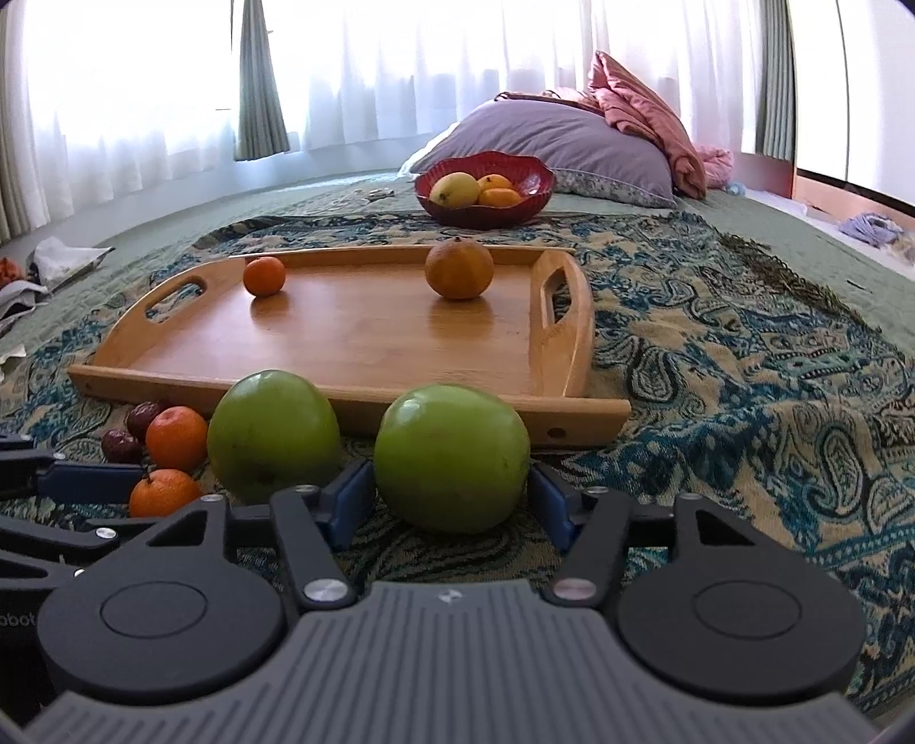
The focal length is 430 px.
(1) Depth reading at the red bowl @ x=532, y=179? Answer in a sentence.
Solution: The camera depth at the red bowl @ x=532, y=179 is 24.6 inches.
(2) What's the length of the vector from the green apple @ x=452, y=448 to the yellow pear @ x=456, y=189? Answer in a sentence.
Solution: The distance separating the green apple @ x=452, y=448 and the yellow pear @ x=456, y=189 is roughly 20.7 inches.
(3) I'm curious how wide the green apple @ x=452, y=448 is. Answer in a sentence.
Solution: A grasp on the green apple @ x=452, y=448 requires a jaw opening of about 1.9 inches.
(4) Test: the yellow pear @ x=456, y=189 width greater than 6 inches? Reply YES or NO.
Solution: NO
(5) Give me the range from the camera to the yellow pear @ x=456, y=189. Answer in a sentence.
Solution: As far as I can tell, the yellow pear @ x=456, y=189 is 22.6 inches from the camera.
